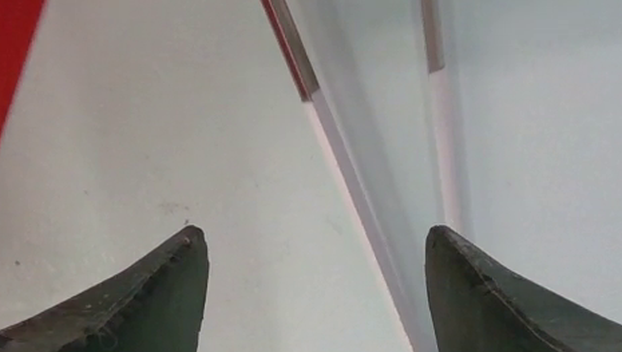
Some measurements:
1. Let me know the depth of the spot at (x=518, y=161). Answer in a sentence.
The spot at (x=518, y=161) appears at a camera distance of 21.2cm.
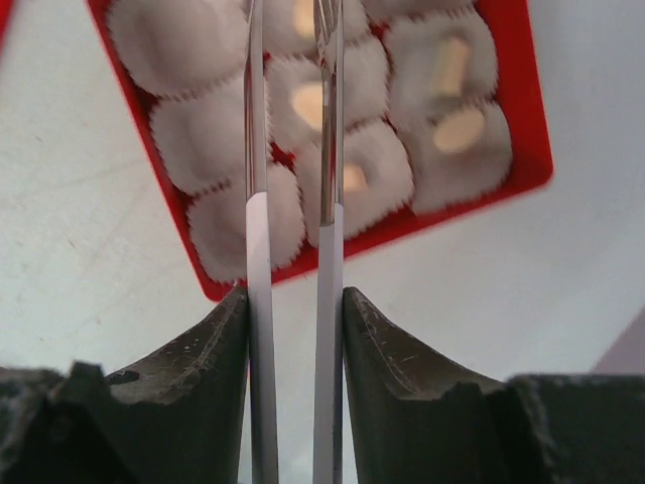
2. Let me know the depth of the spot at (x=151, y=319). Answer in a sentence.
The spot at (x=151, y=319) appears at a camera distance of 33.2cm.
